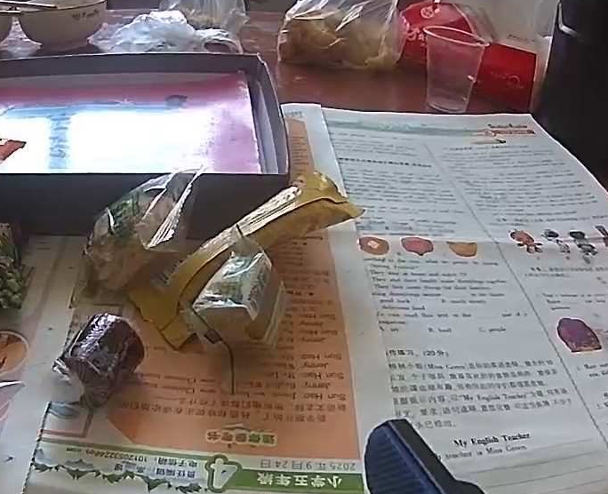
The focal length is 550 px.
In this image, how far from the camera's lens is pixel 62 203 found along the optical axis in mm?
264

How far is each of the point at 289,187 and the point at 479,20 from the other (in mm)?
416

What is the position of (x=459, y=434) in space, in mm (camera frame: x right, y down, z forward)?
(67, 73, 208)

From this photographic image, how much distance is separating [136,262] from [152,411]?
69mm

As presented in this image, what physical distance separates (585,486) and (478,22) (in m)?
0.506

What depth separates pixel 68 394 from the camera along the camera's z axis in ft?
0.618

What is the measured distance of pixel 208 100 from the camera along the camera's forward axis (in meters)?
0.429

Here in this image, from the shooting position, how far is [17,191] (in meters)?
0.254

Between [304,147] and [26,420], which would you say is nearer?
[26,420]

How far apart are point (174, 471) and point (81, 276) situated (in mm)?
120

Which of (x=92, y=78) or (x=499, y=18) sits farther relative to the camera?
(x=499, y=18)

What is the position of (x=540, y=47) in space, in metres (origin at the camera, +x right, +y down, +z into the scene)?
(0.272, -0.212, 0.535)

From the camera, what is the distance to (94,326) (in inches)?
7.62

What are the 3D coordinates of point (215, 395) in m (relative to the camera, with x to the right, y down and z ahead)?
(-0.034, 0.059, 0.209)

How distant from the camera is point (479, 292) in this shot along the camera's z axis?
0.288 m

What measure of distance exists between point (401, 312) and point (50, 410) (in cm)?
16.8

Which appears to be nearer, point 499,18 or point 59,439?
point 59,439

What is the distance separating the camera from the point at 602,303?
0.297m

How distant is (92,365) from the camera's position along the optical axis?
0.179 meters

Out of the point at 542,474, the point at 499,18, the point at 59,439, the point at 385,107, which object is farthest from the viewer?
the point at 499,18

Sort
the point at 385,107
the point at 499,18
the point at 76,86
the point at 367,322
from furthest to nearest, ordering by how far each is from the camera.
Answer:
1. the point at 499,18
2. the point at 385,107
3. the point at 76,86
4. the point at 367,322

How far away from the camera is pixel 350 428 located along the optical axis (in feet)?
0.669

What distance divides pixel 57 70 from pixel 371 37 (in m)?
0.335
